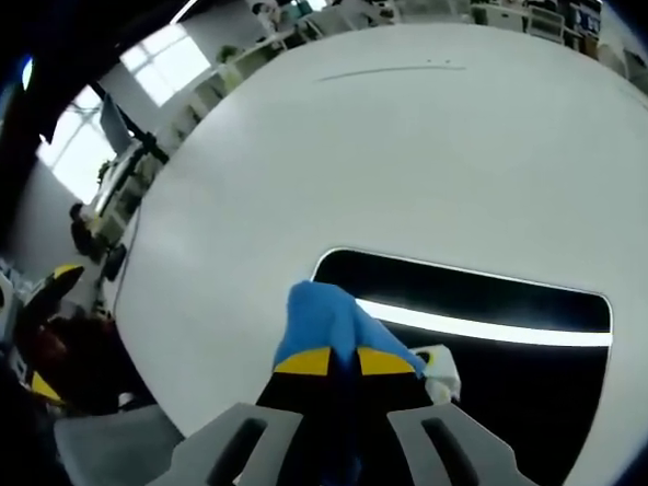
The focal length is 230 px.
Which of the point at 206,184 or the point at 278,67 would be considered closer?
the point at 206,184

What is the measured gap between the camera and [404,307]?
133 millimetres

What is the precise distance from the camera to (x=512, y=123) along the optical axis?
0.17 metres

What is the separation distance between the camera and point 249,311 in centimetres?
18.1

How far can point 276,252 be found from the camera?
0.20 metres

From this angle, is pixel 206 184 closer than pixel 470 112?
No

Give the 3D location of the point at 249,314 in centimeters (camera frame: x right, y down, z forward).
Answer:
(-6.3, 6.0, 18.0)

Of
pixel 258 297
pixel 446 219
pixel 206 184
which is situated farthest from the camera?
pixel 206 184

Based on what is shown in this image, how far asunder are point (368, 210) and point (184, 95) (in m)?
5.38

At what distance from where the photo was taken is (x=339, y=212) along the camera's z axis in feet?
0.64

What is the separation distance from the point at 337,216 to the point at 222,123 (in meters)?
0.49

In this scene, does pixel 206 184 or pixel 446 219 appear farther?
pixel 206 184

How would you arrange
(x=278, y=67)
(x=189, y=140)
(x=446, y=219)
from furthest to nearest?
1. (x=278, y=67)
2. (x=189, y=140)
3. (x=446, y=219)

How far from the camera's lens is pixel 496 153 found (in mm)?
159

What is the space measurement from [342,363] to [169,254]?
1.001 feet

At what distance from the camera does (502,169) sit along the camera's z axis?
0.492 feet

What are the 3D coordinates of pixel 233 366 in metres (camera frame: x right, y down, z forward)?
(-0.075, 0.101, 0.161)

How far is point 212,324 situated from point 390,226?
0.591 feet

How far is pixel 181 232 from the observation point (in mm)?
296

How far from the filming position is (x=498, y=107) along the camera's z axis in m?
0.18

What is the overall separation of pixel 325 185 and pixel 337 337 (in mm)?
148

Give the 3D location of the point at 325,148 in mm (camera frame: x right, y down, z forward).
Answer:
(1, -108, 249)

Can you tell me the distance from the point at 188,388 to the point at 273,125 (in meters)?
0.38
